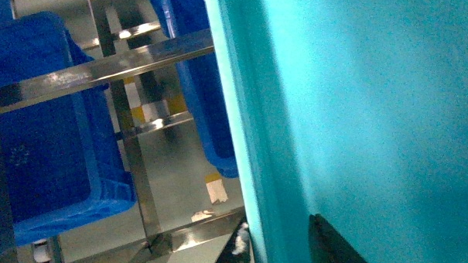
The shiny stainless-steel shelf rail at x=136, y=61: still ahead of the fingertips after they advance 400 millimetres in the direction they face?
No.
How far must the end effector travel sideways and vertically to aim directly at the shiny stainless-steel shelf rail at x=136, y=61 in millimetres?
111 to the left, then 3 up
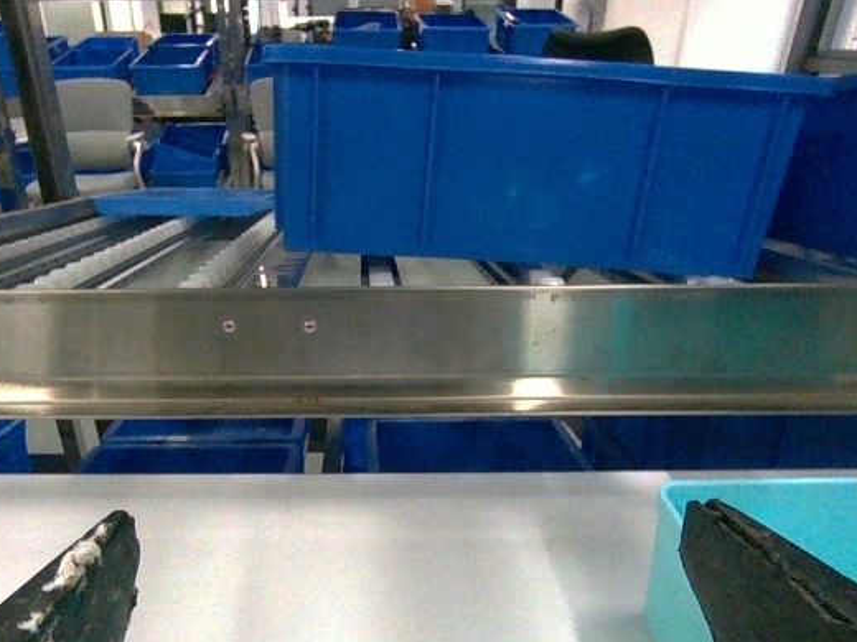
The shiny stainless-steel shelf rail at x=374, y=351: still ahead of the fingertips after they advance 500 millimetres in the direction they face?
No.
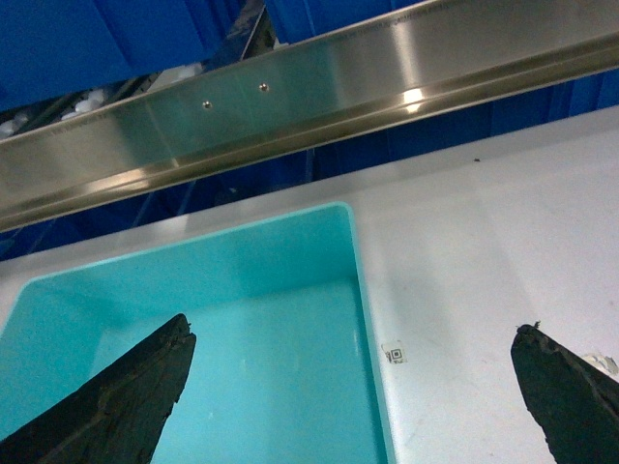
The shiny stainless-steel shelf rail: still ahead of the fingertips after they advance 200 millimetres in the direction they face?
Yes.
